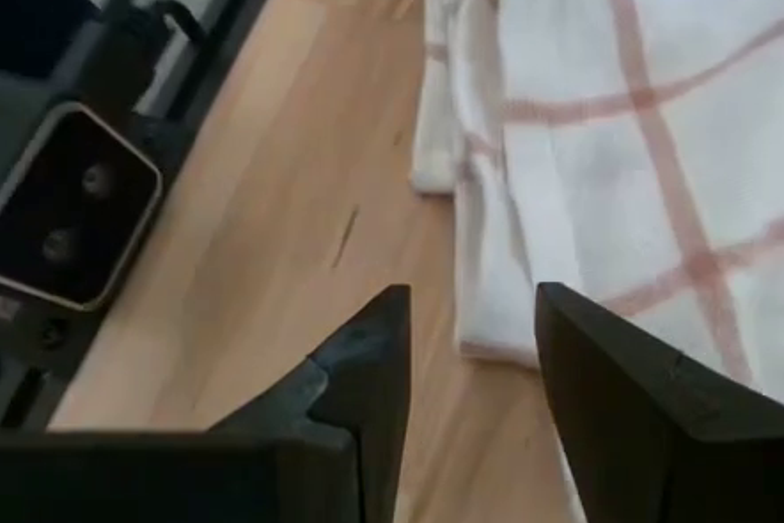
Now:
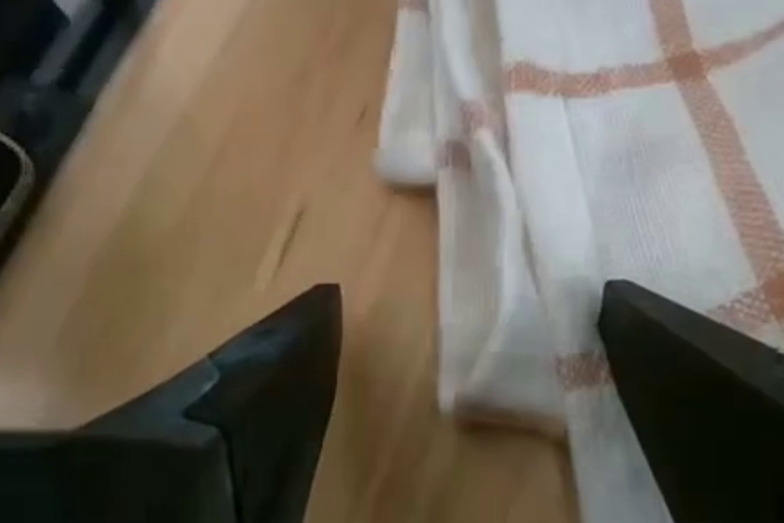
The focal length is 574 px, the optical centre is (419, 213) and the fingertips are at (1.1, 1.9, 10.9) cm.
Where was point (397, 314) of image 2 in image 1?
[425, 285]
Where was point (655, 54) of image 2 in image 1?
[621, 89]
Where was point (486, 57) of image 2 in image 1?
[491, 95]
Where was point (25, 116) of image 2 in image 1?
[151, 141]
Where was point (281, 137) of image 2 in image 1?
[338, 156]
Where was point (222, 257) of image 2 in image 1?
[299, 245]
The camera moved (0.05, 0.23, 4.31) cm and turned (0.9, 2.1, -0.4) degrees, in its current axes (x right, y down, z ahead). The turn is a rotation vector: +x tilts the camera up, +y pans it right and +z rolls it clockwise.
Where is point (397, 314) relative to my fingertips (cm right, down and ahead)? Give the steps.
Same point in image 1: (425, 285)
Lens distortion: small
Without the rotation = (425, 285) rotated by (-0.9, -2.1, 0.4) degrees = (403, 294)
Shift in y = 294 − 314 = -20 px
Pixels from centre = 294 − 213 = 81 px
Depth = (focal length × move down − pixels from centre × move ahead) / shift = (574 × 0.23 − 81 × 4.31) / (-20) = (132.02 − 349.11) / (-20) = -217.09 / (-20) = 10.9 cm
Right of the camera = (x − centre x) × depth / focal length = (397 − 419) × 10.9 / 574 = -0.4 cm
Down from the camera = (y − centre y) × depth / focal length = (314 − 213) × 10.9 / 574 = 1.9 cm
Offset = (right, down, depth) − fingertips = (-0.4, 1.9, 10.9) − (1.1, 1.9, 10.9) = (-1.5, 0.0, 0.0) cm
Between the fingers? yes
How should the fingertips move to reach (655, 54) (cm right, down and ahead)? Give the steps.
Same point in image 1: (621, 89)
Lens distortion: small
Without the rotation = (621, 89) rotated by (-0.9, -2.1, 0.4) degrees = (598, 101)
Shift in x = 598 − 655 = -57 px
Pixels from centre = 598 − 419 = 179 px
Depth = (focal length × move right − pixels from centre × move ahead) / shift = (574 × 0.05 − 179 × 4.31) / (-57) = (28.7 − 771.49) / (-57) = -742.79 / (-57) = 13.0 cm
Right of the camera = (x − centre x) × depth / focal length = (655 − 419) × 13.0 / 574 = 5.3 cm
Down from the camera = (y − centre y) × depth / focal length = (54 − 213) × 13.0 / 574 = -3.6 cm
Offset = (right, down, depth) − fingertips = (5.3, -3.6, 13.0) − (1.1, 1.9, 10.9) = (4.2, -5.5, 2.1) cm
Between the fingers? no
